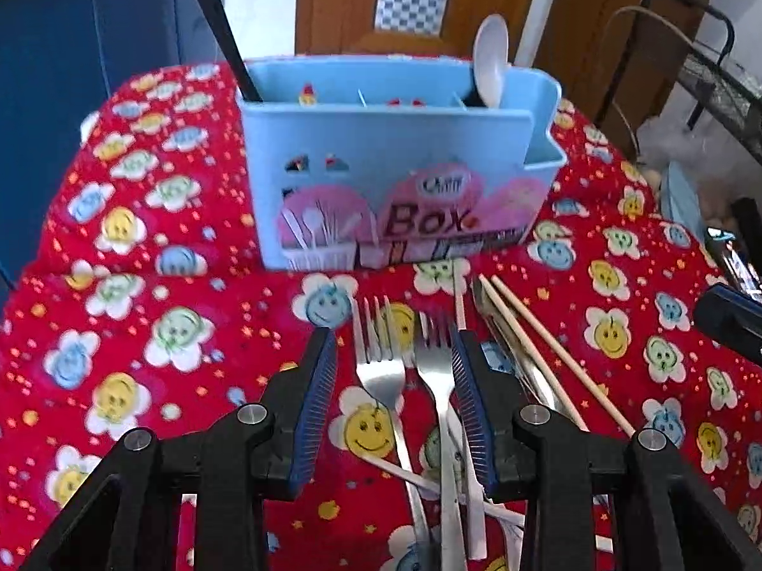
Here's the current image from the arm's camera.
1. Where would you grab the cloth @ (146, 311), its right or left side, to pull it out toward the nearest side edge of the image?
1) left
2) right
1)
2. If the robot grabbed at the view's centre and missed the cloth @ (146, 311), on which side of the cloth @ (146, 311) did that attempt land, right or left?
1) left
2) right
2)
